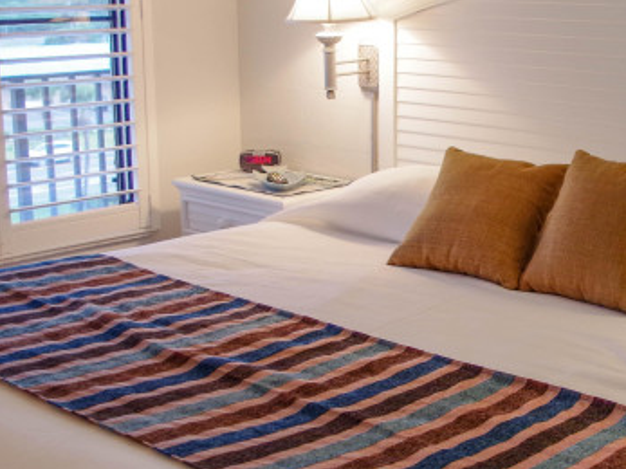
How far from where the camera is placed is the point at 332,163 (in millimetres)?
4278

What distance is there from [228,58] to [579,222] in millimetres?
2079

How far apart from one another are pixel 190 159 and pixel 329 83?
79cm

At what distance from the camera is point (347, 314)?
2761mm

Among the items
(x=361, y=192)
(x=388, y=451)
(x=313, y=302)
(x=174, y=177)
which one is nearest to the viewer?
(x=388, y=451)

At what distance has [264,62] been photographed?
14.7 feet

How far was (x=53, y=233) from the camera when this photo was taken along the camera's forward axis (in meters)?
4.13

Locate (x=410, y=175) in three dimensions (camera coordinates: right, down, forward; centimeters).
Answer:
(29, -17, 350)

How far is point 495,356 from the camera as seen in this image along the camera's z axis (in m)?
2.45

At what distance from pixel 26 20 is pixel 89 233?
0.75 meters

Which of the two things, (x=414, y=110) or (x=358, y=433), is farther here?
(x=414, y=110)

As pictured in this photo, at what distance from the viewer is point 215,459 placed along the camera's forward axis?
1.98 m

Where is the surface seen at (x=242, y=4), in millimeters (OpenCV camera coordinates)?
(-258, -861, 4521)

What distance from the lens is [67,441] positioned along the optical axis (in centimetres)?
209

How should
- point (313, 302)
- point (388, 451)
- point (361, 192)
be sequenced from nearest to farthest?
point (388, 451) < point (313, 302) < point (361, 192)

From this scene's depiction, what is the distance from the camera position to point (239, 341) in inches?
102

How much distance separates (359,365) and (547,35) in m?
1.51

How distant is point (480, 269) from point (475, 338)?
0.44 m

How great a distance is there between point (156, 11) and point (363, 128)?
0.85 m

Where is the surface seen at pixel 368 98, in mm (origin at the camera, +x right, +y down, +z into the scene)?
(194, -468, 4093)

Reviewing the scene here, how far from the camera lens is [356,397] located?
2.23m

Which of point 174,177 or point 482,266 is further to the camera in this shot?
point 174,177

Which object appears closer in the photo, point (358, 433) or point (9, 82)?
point (358, 433)
